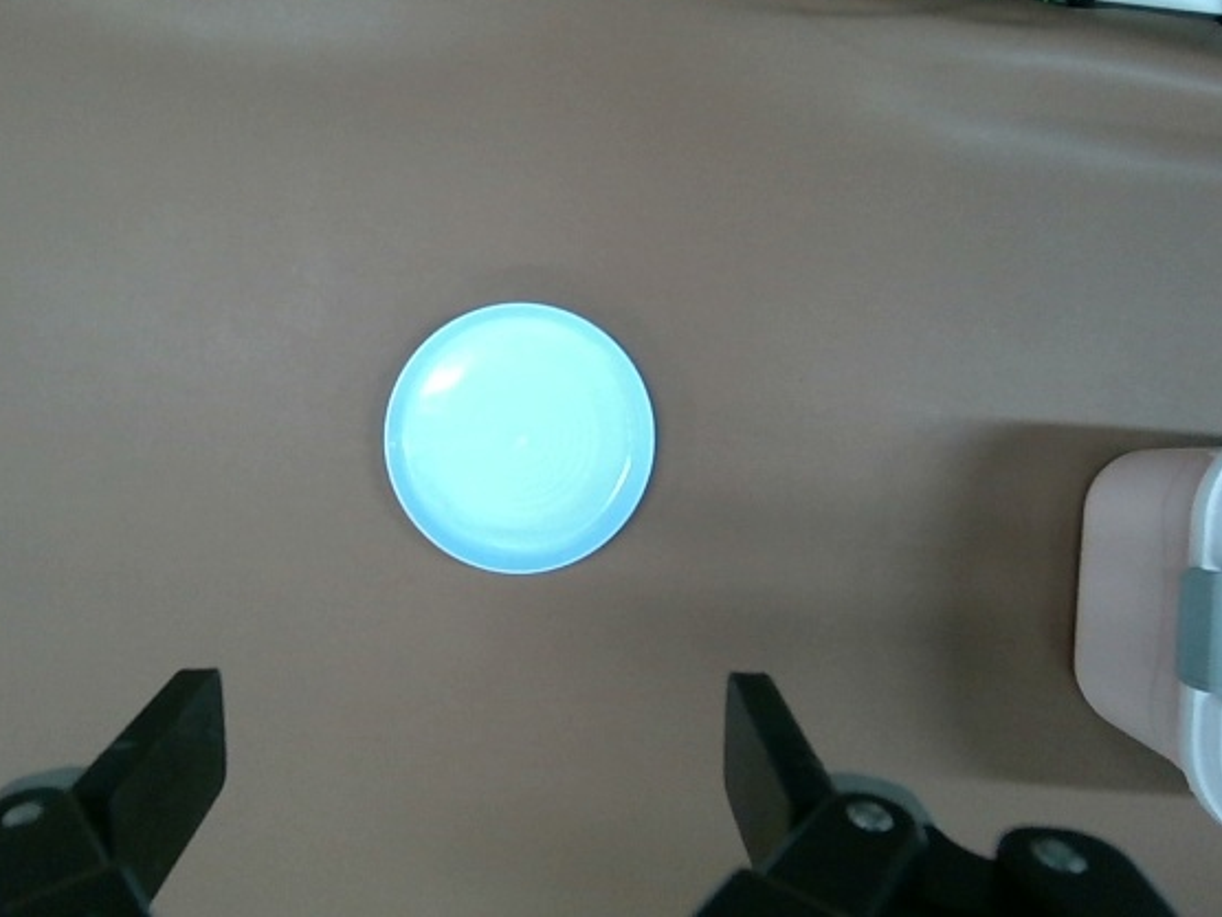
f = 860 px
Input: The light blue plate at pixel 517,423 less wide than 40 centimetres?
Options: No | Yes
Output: Yes
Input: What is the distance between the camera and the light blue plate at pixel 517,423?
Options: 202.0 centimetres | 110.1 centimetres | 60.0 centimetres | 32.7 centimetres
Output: 60.0 centimetres
